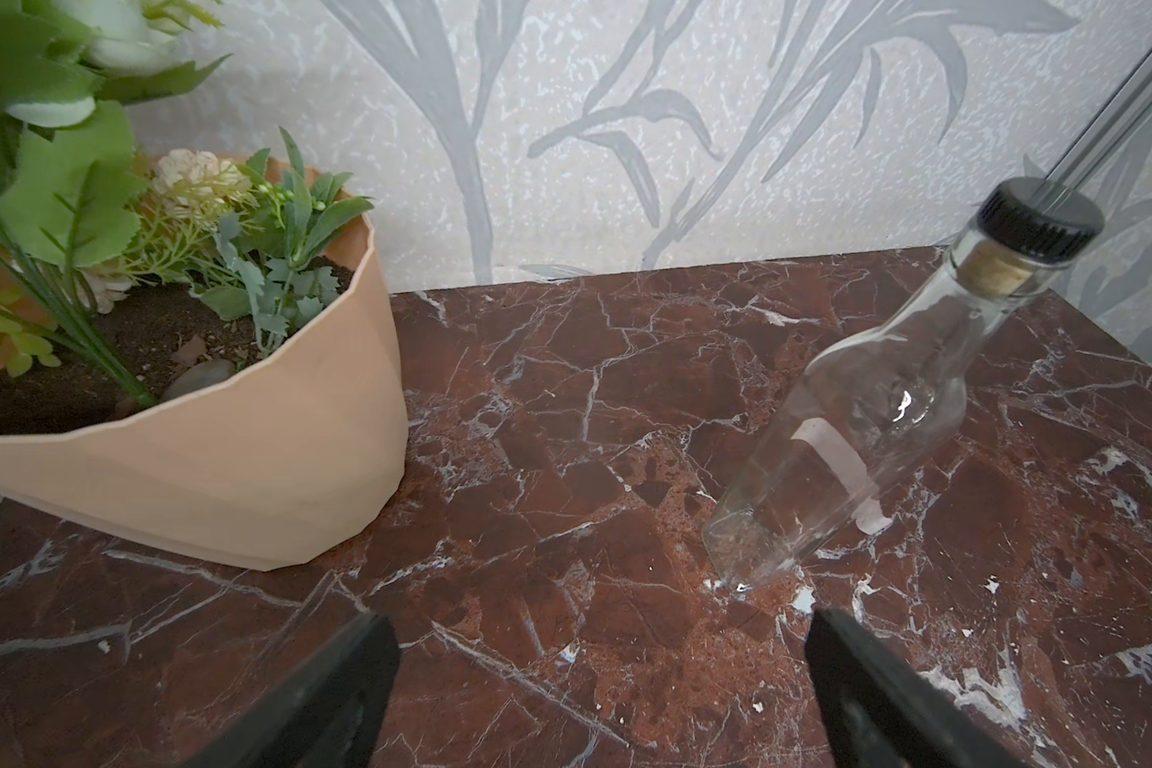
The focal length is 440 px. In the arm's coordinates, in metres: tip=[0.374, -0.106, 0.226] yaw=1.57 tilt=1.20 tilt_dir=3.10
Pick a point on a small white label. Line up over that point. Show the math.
Small white label: pixel (830, 448)
Spot straight below the gripper: (563, 738)
Error right in the image ~ 0.109 m
Error up in the image ~ 0.084 m
Image right, in the arm's axes = (cos(yaw), sin(yaw)) = (cos(1.57), sin(1.57)) = (0.001, 1.000)
Image up, in the arm's axes = (-sin(yaw), cos(yaw)) = (-1.000, 0.001)
Move = error right * image right + error up * image up = 0.109 * (0.001, 1.000) + 0.084 * (-1.000, 0.001) = (-0.084, 0.109) m
Target = tip + move = (0.374, -0.106) + (-0.084, 0.109) = (0.290, 0.003) m
Distance to move = sqrt((-0.084)**2 + 0.109**2) = 0.138 m
Already lined up (within 0.02 m)? 0.138 >= 0.02, so no
